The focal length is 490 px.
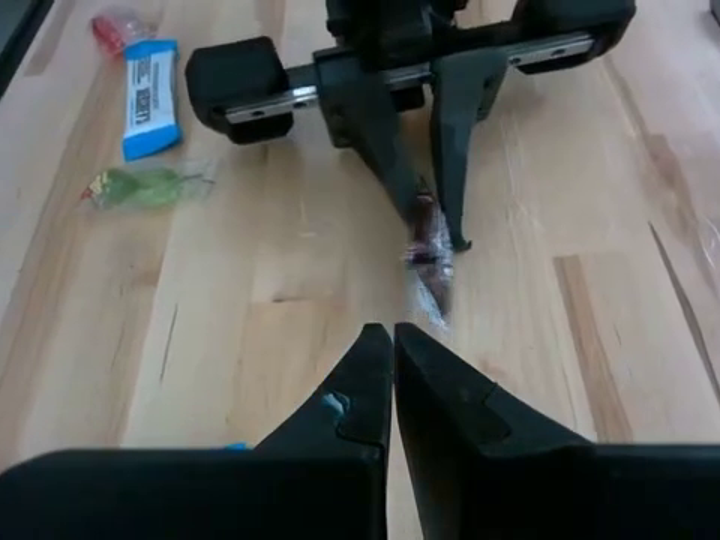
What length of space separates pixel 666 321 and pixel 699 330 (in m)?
0.012

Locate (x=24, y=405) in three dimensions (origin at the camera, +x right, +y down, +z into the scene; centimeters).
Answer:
(-14.1, 5.7, 20.2)

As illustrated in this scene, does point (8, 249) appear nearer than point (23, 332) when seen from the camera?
No

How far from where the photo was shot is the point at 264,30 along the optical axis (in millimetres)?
318

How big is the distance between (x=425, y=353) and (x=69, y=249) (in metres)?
0.221

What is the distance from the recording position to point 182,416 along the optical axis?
0.630ft

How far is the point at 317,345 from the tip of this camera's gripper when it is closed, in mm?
96

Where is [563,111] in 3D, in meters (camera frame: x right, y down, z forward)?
(0.104, -0.081, 0.250)

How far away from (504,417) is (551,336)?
137mm

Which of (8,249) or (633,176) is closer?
(633,176)

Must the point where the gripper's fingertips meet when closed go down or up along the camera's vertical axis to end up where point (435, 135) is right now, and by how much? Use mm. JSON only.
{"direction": "up", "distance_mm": 75}

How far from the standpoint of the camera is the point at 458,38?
209 millimetres

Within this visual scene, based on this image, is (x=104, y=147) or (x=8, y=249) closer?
(x=8, y=249)

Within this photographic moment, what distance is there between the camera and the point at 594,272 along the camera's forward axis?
0.203 meters

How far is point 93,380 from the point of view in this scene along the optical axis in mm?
205

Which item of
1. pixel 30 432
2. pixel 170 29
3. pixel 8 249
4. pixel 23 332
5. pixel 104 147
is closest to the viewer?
pixel 30 432

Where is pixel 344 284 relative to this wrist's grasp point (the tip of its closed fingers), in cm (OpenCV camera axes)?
(-1.6, -1.2, 10.5)

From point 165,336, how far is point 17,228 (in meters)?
0.117

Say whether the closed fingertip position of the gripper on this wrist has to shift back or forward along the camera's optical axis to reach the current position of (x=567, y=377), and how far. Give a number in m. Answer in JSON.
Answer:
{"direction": "forward", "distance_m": 0.073}

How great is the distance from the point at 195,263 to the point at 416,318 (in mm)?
106

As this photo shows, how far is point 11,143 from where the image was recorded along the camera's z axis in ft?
0.952

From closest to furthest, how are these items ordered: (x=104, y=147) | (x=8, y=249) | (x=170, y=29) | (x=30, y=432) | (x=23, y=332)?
(x=30, y=432), (x=23, y=332), (x=8, y=249), (x=104, y=147), (x=170, y=29)

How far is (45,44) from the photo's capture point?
34.1 centimetres

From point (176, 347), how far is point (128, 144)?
0.130 m

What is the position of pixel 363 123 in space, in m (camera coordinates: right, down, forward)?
(0.002, -0.061, 0.204)

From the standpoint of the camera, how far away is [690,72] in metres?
0.253

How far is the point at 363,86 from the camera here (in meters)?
0.201
